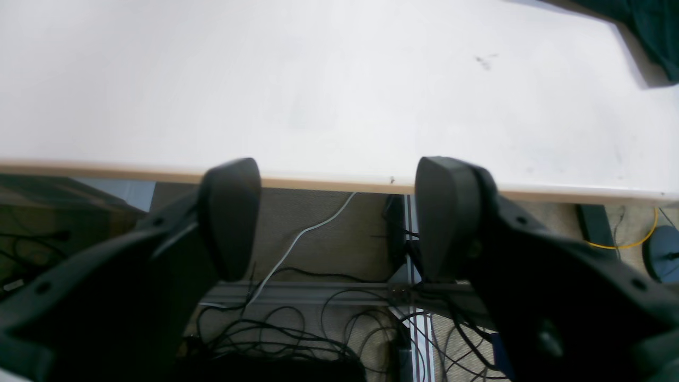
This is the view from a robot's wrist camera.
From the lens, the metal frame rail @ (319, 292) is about 83 cm away.
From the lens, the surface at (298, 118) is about 21 cm away.
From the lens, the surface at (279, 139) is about 20 cm away.
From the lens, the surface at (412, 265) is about 84 cm away.
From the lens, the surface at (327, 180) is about 19 cm away.
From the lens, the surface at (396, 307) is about 82 cm away.
